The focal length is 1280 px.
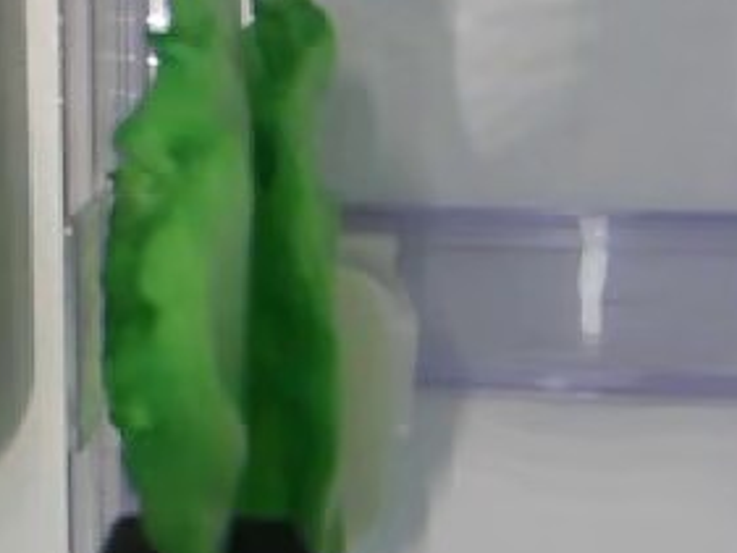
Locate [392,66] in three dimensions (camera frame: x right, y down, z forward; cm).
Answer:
(0.4, -3.6, 22.2)

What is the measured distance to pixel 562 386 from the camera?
0.777 feet

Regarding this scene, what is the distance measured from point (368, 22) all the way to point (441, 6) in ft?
0.040

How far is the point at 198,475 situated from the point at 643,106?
0.447 feet

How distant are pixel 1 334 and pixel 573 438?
10.7cm

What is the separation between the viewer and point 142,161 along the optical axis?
0.385 feet

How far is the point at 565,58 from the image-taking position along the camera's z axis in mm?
222

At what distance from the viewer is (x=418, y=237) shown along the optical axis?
0.751 feet

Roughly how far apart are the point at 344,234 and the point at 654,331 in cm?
5.7

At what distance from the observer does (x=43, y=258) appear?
0.229m

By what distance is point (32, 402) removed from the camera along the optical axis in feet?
0.776

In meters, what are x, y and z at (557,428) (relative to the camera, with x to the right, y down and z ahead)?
(0.034, 0.028, 0.239)

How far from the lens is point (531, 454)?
0.241 metres

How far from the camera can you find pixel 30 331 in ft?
0.763

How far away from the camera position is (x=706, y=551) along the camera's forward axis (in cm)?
24.6

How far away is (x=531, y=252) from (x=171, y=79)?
0.119 m

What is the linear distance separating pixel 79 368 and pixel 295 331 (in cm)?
11.0

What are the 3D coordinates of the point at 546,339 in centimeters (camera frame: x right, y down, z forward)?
(3.2, 1.1, 23.5)
